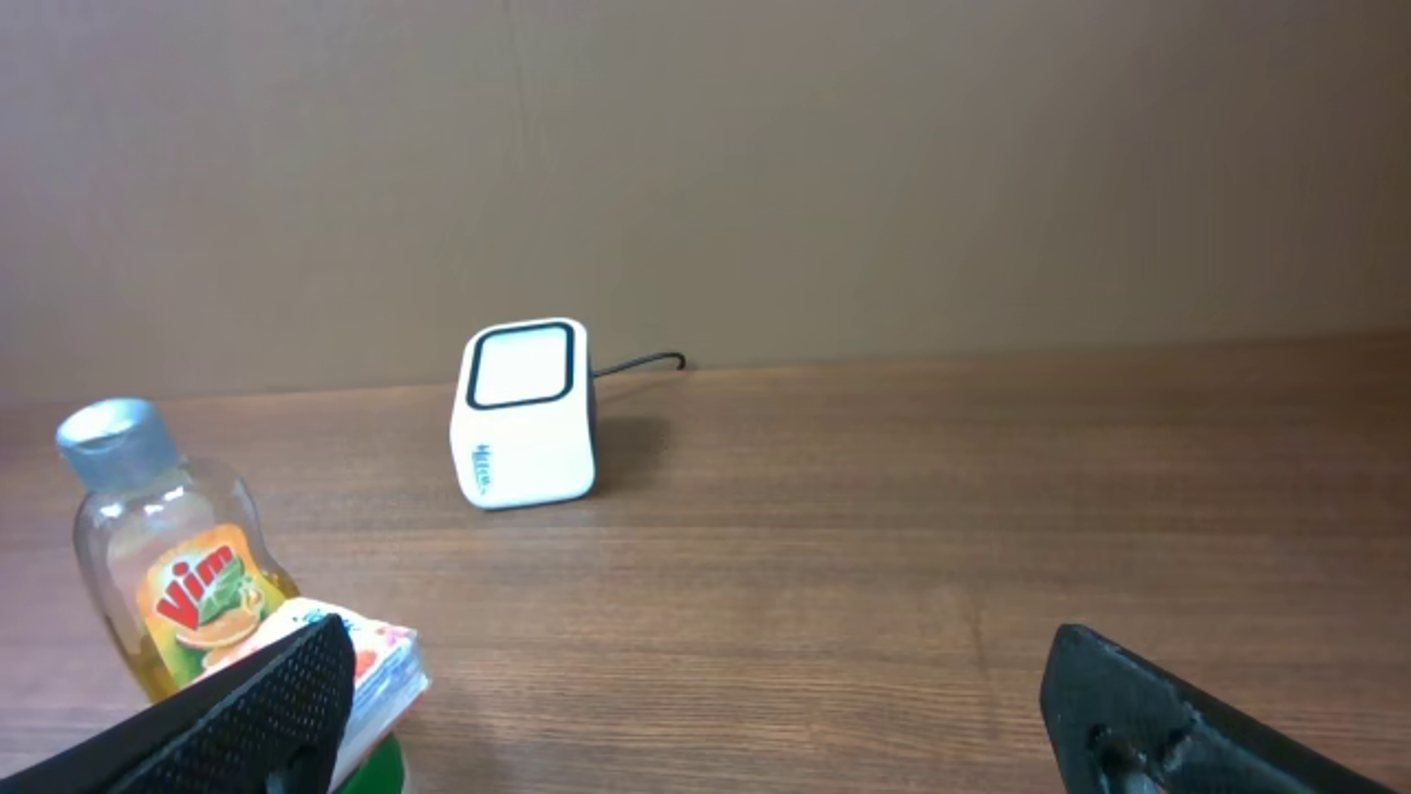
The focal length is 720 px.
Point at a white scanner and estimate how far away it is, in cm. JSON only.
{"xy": [521, 415], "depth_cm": 45.4}
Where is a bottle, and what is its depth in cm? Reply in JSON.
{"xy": [188, 583], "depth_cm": 27.7}
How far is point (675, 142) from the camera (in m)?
0.555
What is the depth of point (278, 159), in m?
0.602
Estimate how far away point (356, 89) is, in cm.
56.6
